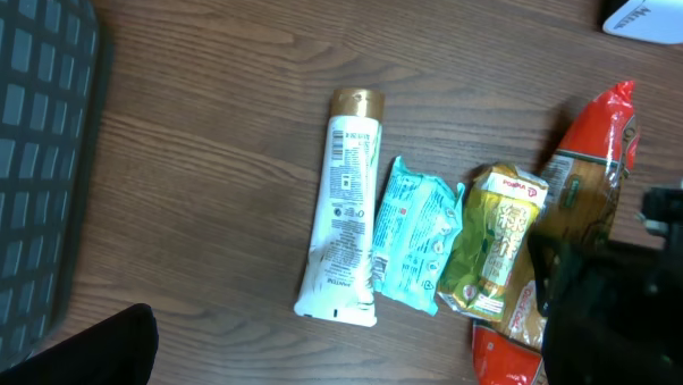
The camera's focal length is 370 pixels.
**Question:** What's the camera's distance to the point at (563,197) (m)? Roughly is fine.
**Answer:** 0.33 m

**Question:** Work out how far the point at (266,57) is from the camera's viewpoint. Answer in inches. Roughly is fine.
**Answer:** 14 in

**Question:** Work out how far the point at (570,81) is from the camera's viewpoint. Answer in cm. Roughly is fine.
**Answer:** 37 cm

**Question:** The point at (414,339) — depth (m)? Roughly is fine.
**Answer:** 0.37 m

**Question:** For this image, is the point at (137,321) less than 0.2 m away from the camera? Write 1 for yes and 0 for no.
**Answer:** 1

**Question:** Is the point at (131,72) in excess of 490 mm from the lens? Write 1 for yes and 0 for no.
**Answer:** 0

